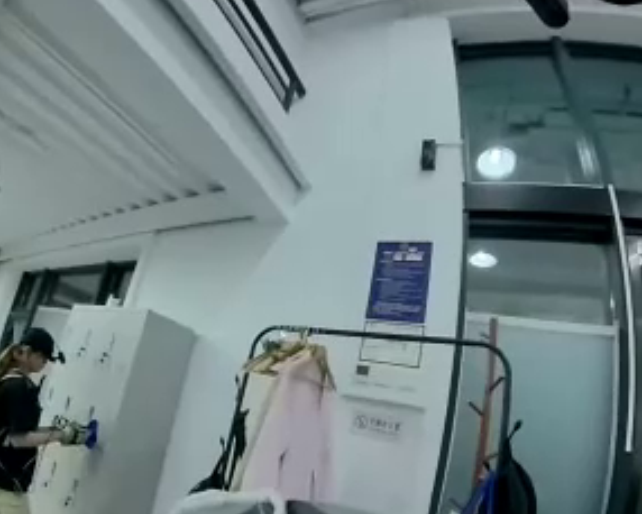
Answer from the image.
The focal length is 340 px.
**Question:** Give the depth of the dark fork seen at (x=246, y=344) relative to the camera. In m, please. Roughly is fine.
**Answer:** Not found

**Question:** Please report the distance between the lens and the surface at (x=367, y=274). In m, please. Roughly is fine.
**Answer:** 1.9 meters

